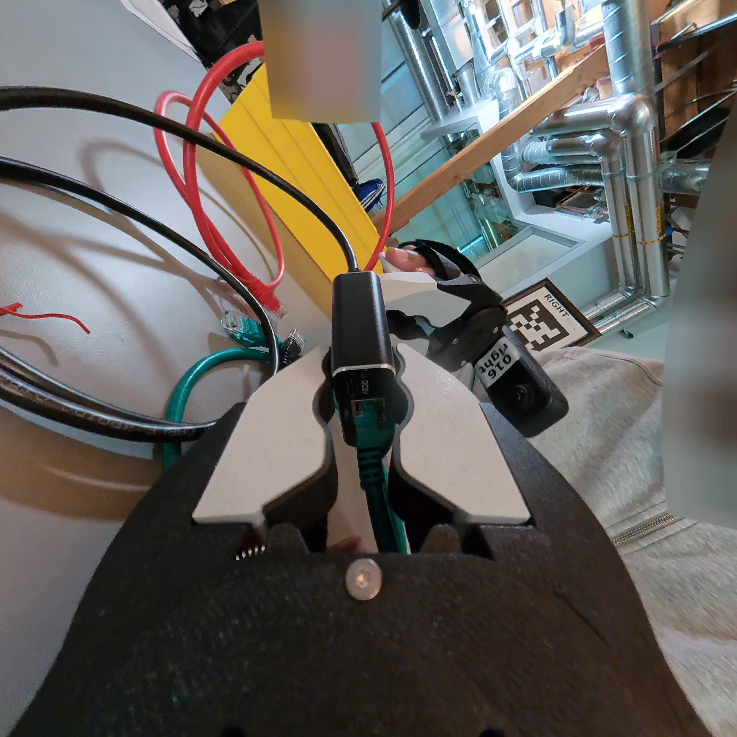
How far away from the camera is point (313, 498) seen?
0.070 metres

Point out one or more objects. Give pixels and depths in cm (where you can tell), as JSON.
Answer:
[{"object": "green ethernet cord", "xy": [372, 458]}, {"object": "black plug", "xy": [293, 343], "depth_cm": 22.2}, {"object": "yellow panel", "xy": [287, 159], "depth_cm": 38.7}, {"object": "black switch", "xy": [359, 319], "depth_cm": 11.5}, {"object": "loose green plug", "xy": [239, 325], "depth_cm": 18.9}, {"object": "red plug", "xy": [273, 303], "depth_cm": 23.8}]

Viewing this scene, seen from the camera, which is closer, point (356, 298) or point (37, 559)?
point (37, 559)

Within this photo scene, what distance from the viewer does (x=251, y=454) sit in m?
0.076

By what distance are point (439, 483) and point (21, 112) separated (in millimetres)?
239

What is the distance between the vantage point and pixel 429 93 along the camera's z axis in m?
4.928

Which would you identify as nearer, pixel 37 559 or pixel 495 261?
pixel 37 559

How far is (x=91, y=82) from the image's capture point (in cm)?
20.6

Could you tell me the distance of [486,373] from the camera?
26.7 centimetres

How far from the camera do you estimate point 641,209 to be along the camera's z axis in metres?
2.254

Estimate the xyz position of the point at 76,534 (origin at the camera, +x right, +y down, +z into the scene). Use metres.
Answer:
(-0.078, 0.044, 0.083)

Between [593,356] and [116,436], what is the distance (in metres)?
0.508

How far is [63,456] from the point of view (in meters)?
0.089

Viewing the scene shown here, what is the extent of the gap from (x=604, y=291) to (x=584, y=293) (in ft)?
0.639

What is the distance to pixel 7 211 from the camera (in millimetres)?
113

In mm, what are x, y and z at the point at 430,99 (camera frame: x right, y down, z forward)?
(1007, -4347, 4992)

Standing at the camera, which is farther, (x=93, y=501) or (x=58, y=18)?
(x=58, y=18)

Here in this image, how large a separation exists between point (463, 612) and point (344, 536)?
15.1 cm
